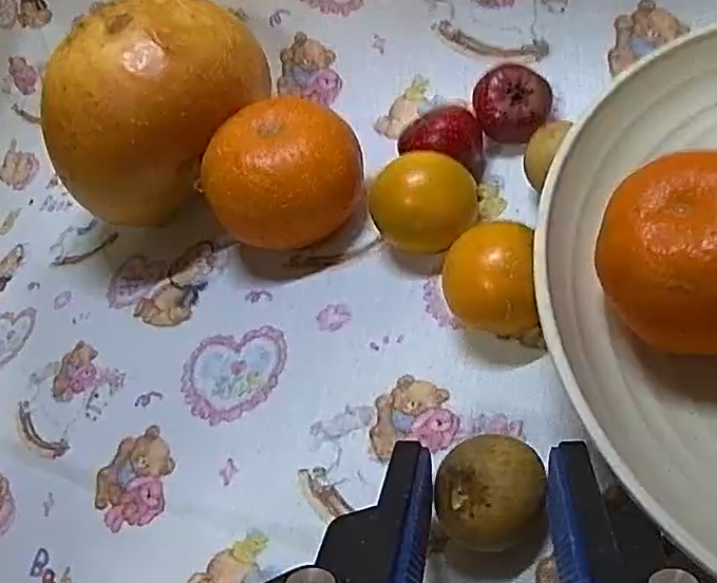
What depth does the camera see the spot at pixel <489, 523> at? 114 mm
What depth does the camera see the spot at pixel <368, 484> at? 150 mm
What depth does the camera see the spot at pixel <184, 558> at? 156 mm
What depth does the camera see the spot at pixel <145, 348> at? 211 mm
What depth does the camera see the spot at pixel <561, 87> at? 207 mm
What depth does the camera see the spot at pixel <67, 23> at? 285 mm
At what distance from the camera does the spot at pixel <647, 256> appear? 117 mm
